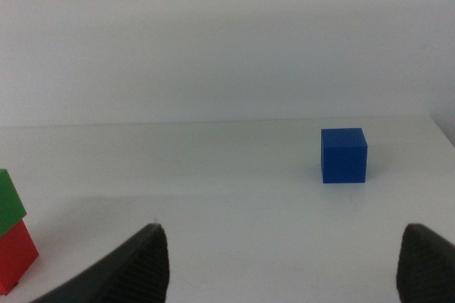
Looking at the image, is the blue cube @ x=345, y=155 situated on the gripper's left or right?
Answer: Right, that's it.
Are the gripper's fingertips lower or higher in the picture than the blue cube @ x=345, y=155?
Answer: In the picture, the gripper's fingertips appear lower than the blue cube @ x=345, y=155.
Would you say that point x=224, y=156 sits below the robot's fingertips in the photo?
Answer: No.
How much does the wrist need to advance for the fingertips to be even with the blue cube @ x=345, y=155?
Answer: That'd be 12.1 in.
